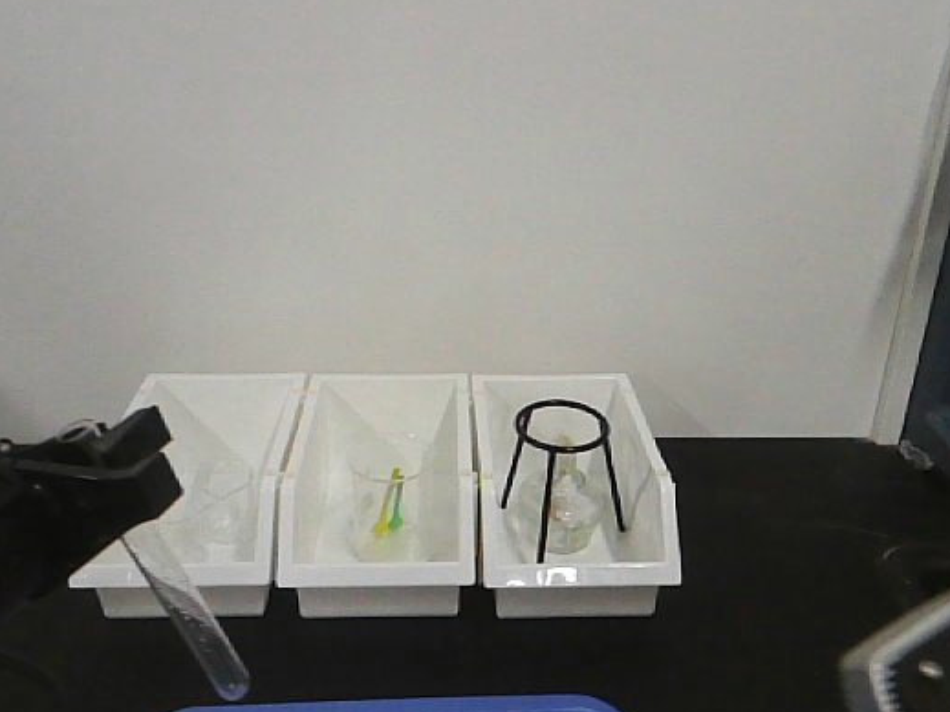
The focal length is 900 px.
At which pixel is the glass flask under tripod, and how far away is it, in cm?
(559, 511), 81.4 cm
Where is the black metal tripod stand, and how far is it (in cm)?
(522, 420), 88.5 cm
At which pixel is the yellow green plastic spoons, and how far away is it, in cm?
(390, 518), 82.2 cm
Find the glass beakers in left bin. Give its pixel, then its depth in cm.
(224, 476), 90.3 cm
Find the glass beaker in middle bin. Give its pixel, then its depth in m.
(374, 469), 0.905 m
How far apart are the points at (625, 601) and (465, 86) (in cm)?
47.6
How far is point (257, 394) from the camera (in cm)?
88.0
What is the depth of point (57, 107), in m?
0.840
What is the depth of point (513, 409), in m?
0.884
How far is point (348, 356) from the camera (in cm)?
94.3
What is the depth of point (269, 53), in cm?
82.0
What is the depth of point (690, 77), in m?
0.835
